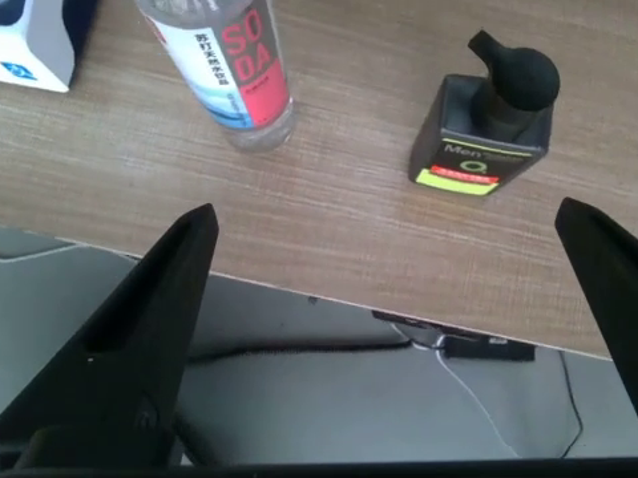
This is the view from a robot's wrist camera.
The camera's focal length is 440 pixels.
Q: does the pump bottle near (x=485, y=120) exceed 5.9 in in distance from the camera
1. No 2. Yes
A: 2
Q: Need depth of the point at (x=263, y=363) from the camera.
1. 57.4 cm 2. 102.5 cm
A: 2
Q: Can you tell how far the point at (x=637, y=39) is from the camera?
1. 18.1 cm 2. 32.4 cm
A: 2
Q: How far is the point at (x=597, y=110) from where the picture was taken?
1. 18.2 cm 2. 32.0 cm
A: 2
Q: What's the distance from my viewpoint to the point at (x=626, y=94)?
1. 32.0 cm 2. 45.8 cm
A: 1
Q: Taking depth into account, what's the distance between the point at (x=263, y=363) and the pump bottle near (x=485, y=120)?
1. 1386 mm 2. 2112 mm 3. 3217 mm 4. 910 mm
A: 4
